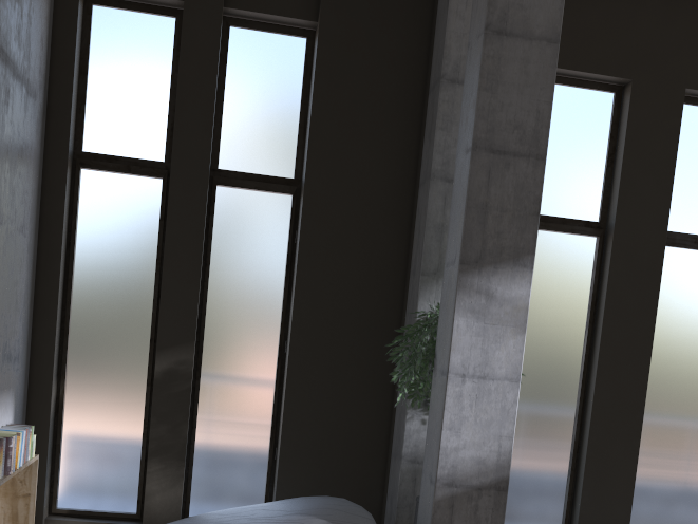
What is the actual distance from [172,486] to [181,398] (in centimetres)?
71

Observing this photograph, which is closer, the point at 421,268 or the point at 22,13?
the point at 22,13

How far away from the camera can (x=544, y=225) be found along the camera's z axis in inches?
330

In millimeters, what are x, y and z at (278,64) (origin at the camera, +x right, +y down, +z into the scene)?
(-577, -1575, 8006)

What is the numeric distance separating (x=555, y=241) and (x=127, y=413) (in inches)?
159

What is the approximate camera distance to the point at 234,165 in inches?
311

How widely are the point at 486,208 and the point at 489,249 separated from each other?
261 mm

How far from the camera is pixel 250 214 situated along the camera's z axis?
788 centimetres

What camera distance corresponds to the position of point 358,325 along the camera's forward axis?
7.62 m

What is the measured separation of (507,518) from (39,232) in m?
4.68

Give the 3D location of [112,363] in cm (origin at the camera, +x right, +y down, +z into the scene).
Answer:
(-195, 83, 762)

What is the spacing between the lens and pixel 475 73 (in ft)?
20.5

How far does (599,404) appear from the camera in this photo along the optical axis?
8199 millimetres

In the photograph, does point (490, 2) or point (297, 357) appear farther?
point (297, 357)

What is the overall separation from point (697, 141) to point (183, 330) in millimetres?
4944

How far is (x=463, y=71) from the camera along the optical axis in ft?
24.0

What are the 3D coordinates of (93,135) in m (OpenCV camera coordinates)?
(-2.04, -0.98, 7.74)

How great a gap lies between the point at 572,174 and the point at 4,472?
5.53 m

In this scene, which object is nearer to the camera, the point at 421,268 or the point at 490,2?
the point at 490,2

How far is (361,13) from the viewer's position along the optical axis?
7812mm

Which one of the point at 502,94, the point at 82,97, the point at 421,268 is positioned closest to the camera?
the point at 502,94

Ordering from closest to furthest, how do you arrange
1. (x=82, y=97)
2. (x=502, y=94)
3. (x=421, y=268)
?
(x=502, y=94), (x=421, y=268), (x=82, y=97)

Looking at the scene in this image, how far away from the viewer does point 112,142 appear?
7764 millimetres
